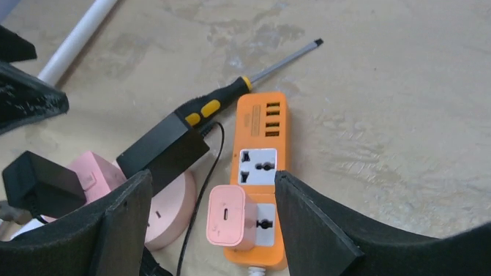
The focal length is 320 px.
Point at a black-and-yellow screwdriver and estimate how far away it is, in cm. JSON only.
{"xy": [199, 110], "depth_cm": 33.5}
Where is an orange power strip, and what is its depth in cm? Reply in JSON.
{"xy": [262, 117], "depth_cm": 30.2}
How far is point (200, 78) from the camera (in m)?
0.392
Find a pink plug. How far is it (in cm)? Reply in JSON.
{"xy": [231, 214], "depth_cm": 22.3}
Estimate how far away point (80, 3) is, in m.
0.570
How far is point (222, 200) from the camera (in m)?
0.230
